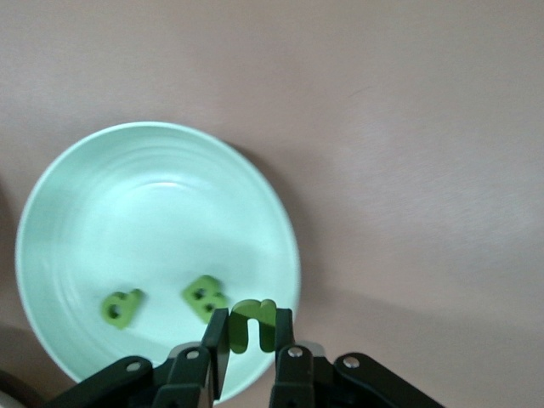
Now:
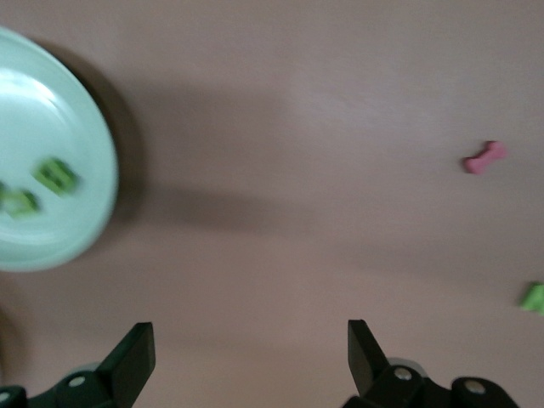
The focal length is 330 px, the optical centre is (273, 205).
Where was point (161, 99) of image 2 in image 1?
[354, 225]
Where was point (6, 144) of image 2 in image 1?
[158, 250]
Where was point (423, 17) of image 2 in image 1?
out of view
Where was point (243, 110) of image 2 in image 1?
[459, 251]
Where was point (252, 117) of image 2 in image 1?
[469, 262]
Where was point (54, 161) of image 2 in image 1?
[210, 280]
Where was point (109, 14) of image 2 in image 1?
[315, 122]
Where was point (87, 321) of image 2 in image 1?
out of view
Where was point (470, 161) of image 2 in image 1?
out of view
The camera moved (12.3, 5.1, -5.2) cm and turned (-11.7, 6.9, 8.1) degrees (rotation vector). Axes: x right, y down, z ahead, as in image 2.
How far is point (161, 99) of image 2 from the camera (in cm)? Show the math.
Same point in image 1: (354, 225)
Lens distortion: small
Without the rotation = (354, 225) rotated by (11.7, -6.9, -8.1) degrees = (311, 149)
Parallax in x = 311 − 161 = 150 px
Pixels from centre = 311 − 273 = 38 px
Depth = (focal length × move right − pixels from centre × move ahead) ÷ parallax = (330 × 12.3 − 38 × (-5.2)) ÷ 150 = (4059 − (-197.6)) ÷ 150 = 4256.6 ÷ 150 = 28.4 cm
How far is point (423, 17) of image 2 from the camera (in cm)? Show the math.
Same point in image 1: out of view, so can't triangulate
Depth ≈ 26.6 cm
